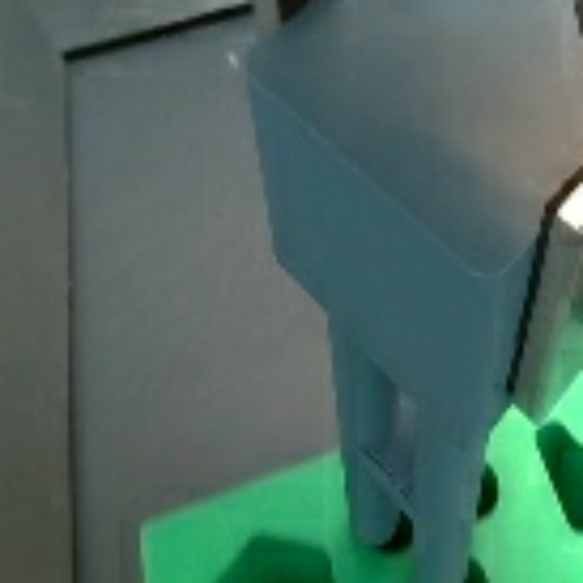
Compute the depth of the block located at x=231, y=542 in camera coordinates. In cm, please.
25.3
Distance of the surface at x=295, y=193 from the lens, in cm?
14.8
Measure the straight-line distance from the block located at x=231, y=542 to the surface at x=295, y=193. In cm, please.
13.8
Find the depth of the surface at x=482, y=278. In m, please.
0.112
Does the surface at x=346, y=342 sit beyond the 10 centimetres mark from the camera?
yes
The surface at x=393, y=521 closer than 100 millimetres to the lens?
no
